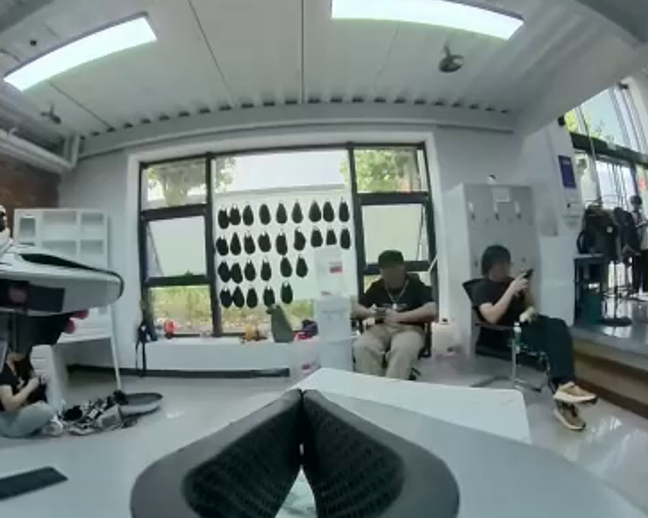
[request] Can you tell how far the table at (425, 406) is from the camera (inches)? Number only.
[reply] 26.9
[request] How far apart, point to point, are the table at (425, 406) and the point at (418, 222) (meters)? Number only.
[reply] 2.774
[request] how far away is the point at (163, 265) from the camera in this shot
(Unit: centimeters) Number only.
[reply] 295.5
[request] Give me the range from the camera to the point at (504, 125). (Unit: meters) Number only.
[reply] 2.840
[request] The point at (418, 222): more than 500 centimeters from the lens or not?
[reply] Nope
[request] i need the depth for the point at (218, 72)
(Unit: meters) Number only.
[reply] 1.985
